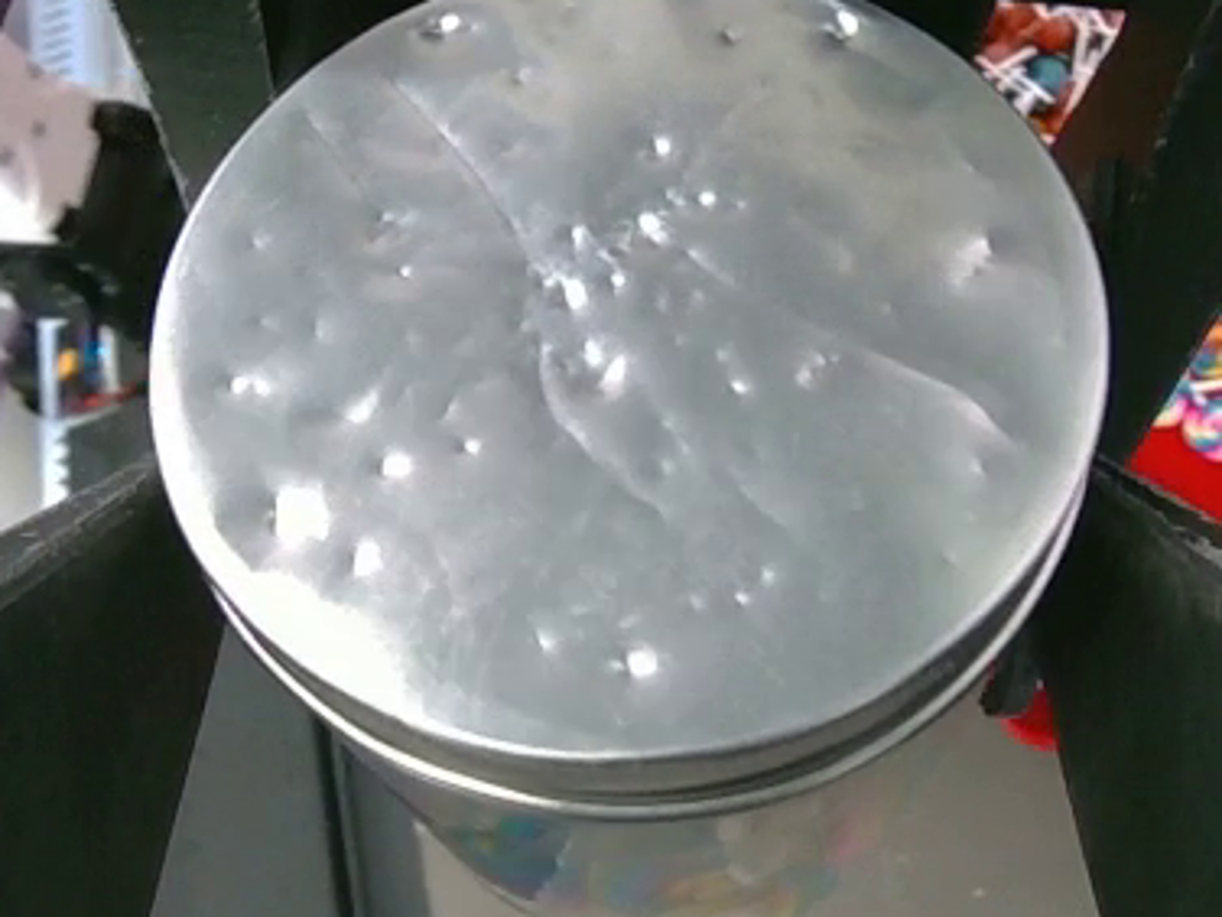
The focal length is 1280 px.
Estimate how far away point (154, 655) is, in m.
0.12
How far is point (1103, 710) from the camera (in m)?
0.12
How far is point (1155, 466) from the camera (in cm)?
48.9
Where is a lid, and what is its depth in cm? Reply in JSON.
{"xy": [632, 343], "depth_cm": 10.7}
